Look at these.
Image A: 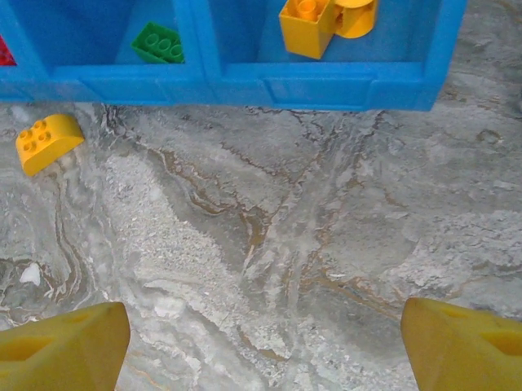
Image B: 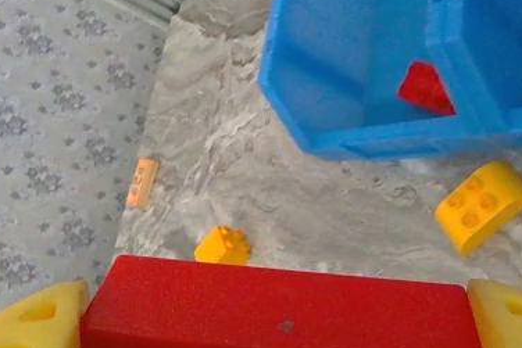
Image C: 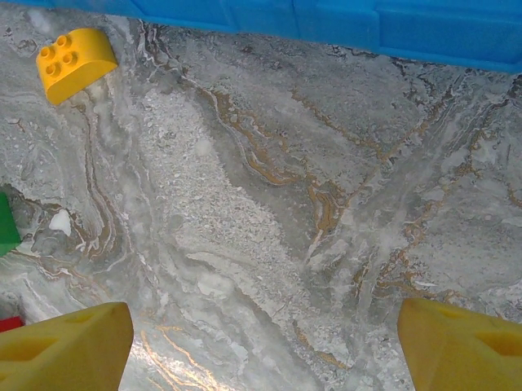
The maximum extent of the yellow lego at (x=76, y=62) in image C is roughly 0.059m.
